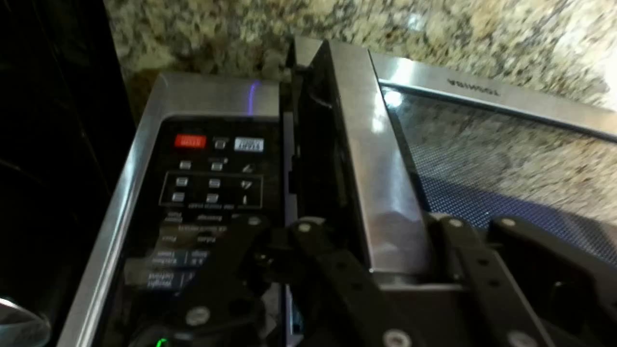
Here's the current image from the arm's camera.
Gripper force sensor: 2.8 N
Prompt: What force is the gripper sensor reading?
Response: 2.8 N

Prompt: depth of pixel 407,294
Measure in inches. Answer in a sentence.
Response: The camera's distance to pixel 407,294 comes out to 3.5 inches.

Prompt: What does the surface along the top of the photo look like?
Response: Speckled, granite-like stone

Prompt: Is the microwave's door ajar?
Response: Yes, it is ajar

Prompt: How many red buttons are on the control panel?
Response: One

